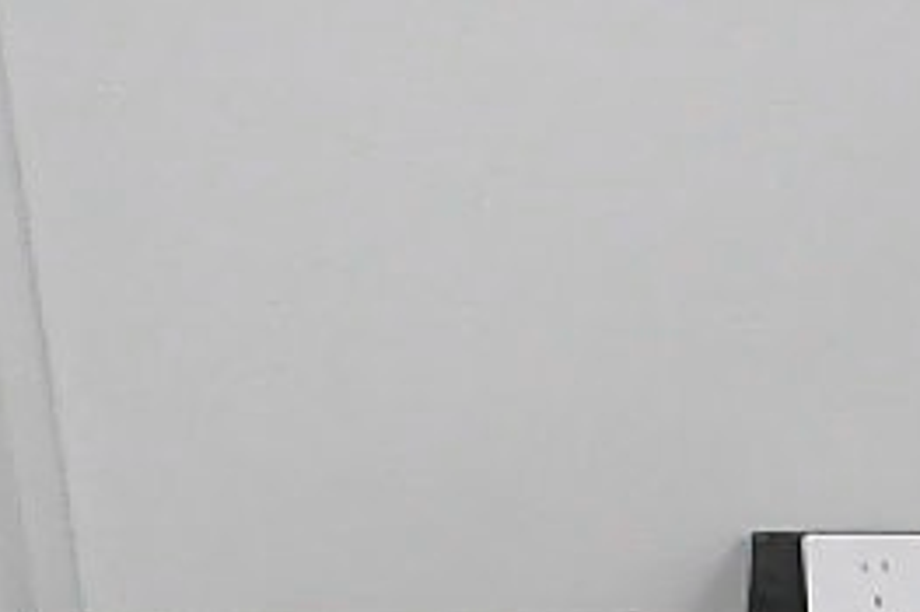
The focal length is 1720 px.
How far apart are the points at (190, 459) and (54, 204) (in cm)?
16.9
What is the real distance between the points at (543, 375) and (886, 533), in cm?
23.2
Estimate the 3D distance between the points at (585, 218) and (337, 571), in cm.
27.7
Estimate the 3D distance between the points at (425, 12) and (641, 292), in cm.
20.0
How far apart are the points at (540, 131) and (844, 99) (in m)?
0.172
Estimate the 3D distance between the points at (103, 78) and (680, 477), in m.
0.406
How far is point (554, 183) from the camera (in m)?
0.986
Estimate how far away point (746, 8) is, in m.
0.944
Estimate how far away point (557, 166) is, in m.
0.982
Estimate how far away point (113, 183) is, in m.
0.985
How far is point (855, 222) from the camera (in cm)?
99.6
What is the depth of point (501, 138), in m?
0.978
